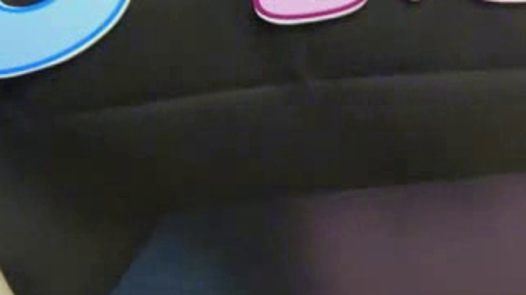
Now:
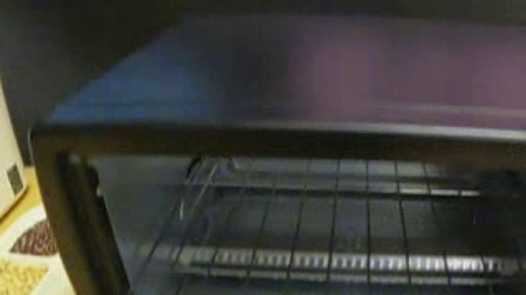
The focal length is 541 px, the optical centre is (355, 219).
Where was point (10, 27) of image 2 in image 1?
[3, 199]
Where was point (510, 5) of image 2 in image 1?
[510, 104]
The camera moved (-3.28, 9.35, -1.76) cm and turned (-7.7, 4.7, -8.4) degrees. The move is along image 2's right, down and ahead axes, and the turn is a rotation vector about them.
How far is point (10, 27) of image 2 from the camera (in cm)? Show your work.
In image 1: (3, 199)
Lens distortion: too large to triangulate
Depth by eye ≈ 52.8 cm
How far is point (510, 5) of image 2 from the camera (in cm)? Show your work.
In image 1: (510, 104)
Lens distortion: too large to triangulate
Depth by eye ≈ 58.3 cm
